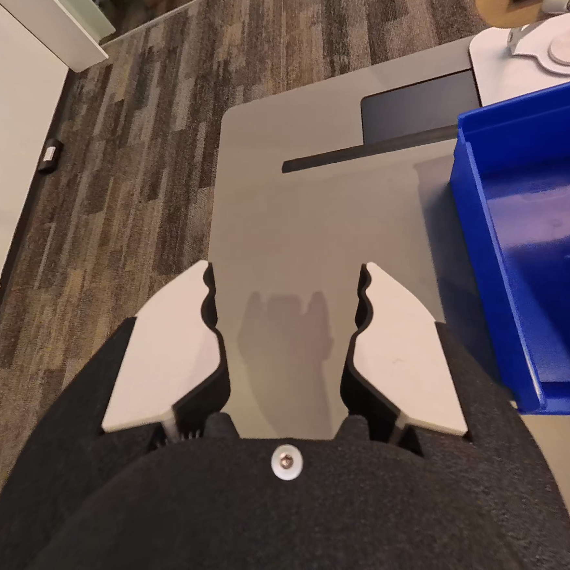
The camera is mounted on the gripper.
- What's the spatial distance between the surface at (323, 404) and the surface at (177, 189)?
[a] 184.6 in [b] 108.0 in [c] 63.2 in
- c
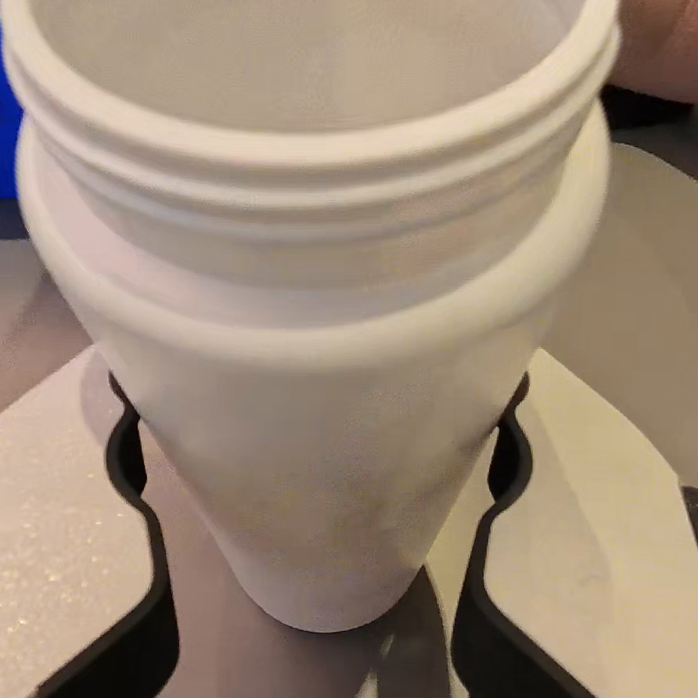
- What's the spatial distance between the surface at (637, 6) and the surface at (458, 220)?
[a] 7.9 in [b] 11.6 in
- b
